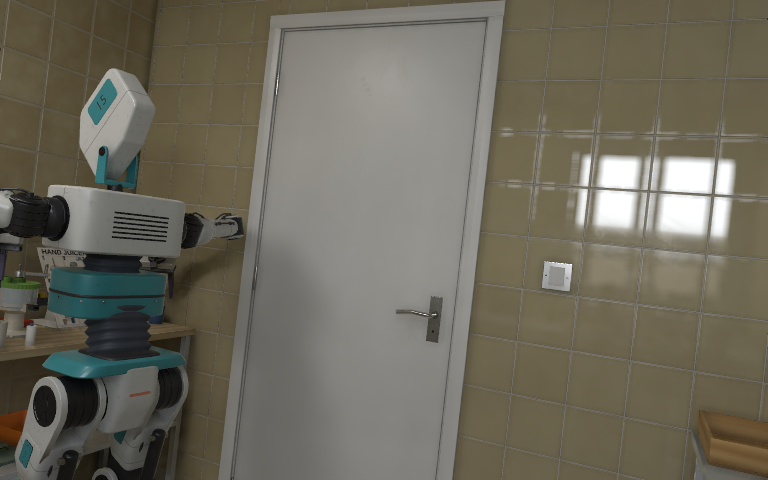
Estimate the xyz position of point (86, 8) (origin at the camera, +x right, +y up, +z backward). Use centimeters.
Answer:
(-111.0, 86.4, -219.5)

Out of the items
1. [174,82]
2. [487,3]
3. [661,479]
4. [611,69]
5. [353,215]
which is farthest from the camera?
[174,82]

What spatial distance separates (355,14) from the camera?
2.095 m

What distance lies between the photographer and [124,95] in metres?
1.600

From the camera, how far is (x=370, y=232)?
2.043 meters

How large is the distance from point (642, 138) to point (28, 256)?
81.70 inches

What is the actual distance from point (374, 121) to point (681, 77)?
3.156ft

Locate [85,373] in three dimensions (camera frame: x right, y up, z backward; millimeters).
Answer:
(-720, -322, -1419)

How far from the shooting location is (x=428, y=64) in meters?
1.990

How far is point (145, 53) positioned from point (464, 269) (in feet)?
5.374

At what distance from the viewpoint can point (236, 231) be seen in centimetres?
210.9

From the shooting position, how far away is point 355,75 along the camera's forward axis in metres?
2.100

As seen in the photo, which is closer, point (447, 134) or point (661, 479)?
point (661, 479)

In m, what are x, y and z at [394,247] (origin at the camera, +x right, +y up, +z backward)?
(0.036, -0.026, -2.004)

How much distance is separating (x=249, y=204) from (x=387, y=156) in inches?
23.27

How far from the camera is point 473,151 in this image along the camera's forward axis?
1.909m

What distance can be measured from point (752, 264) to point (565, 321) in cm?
51.5

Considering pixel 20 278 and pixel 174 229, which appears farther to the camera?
pixel 20 278

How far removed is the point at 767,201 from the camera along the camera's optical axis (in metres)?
1.576

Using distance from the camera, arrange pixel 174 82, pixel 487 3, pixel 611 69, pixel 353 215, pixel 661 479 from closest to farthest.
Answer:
pixel 661 479 → pixel 611 69 → pixel 487 3 → pixel 353 215 → pixel 174 82

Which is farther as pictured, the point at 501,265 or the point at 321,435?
the point at 321,435

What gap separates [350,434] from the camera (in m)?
2.033

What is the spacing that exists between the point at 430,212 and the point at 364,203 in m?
0.247
